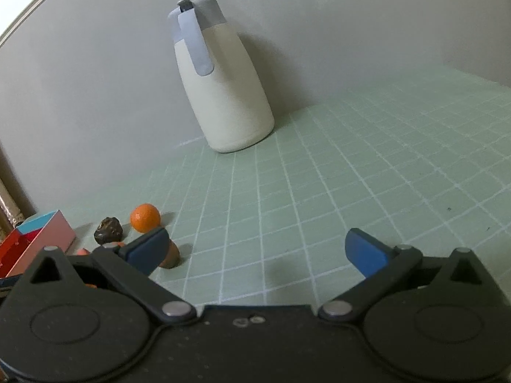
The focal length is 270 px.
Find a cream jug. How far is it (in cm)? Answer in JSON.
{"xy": [224, 82], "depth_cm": 40.4}
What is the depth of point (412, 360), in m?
0.035
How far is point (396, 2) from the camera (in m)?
0.452
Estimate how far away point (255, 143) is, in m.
0.455
